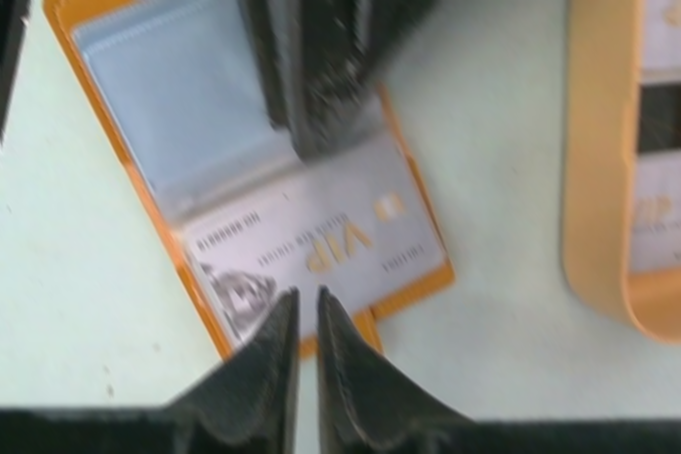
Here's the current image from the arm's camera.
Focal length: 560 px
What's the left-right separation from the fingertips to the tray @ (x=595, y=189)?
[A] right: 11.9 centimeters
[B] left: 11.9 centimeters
A
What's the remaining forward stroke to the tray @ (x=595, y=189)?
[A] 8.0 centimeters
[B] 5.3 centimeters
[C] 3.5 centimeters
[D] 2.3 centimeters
A
